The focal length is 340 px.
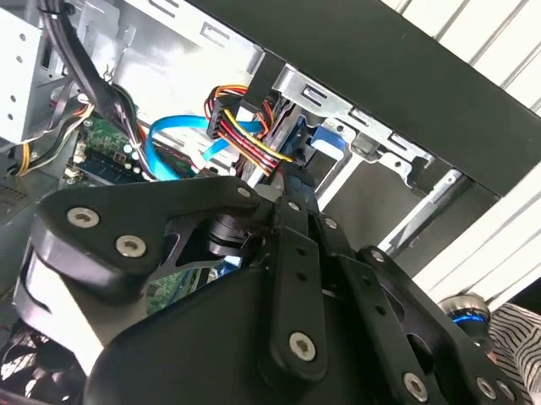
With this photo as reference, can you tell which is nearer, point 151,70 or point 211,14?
point 211,14

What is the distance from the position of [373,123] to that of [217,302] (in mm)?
109

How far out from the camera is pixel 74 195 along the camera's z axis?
7.8cm

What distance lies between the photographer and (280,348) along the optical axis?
0.206 feet

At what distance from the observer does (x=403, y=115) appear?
141 millimetres

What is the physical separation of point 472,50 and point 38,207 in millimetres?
344

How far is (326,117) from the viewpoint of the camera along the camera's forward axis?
15.9 cm

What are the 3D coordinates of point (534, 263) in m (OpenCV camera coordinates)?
(0.314, 0.076, 0.391)

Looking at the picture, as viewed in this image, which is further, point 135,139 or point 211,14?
point 135,139

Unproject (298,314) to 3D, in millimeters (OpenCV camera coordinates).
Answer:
(6, 25, 73)

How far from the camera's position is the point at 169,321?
0.216 ft

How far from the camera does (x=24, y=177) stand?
0.338 meters

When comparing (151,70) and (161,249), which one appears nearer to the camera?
(161,249)

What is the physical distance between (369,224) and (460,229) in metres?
0.081

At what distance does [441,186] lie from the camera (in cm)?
16.4

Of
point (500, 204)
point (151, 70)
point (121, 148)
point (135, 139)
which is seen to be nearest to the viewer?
point (135, 139)

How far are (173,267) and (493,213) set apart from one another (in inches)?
14.82

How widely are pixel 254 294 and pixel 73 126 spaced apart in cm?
30.1

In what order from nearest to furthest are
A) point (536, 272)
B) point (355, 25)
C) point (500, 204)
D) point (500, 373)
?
point (500, 373), point (355, 25), point (500, 204), point (536, 272)

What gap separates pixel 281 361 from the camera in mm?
61

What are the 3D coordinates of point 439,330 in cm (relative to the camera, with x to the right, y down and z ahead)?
(5.1, 3.9, 9.9)

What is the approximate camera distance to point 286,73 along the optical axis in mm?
140

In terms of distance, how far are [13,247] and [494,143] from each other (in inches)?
15.90
